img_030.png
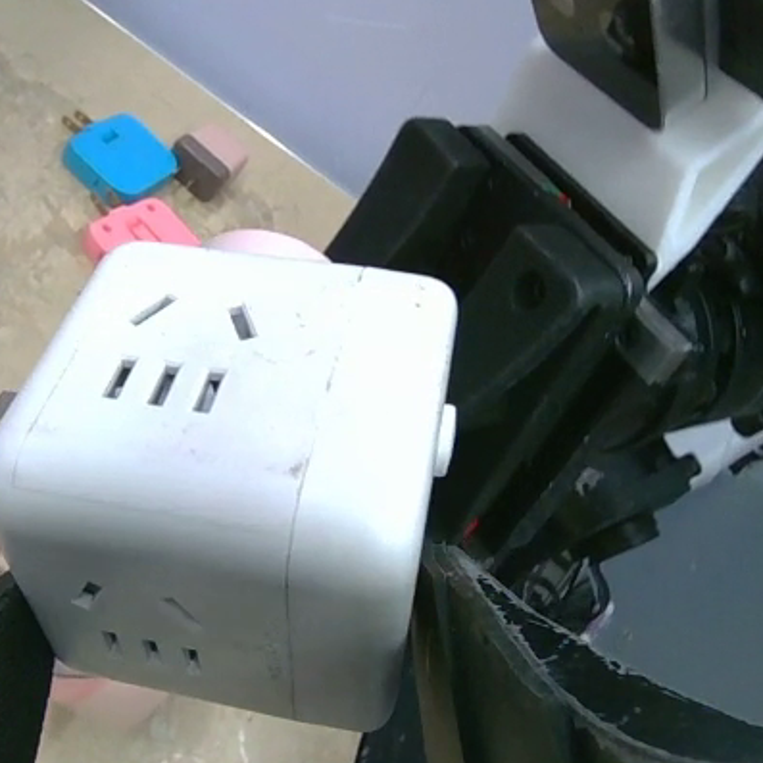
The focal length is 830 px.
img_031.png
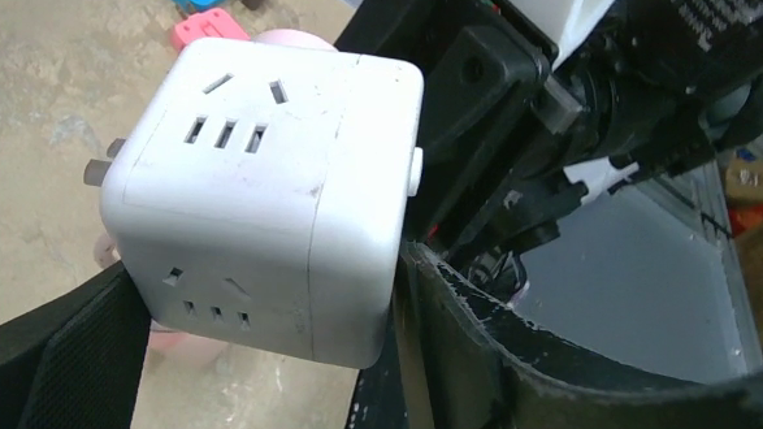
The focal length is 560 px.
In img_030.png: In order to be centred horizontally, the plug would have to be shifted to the right.
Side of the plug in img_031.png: left.
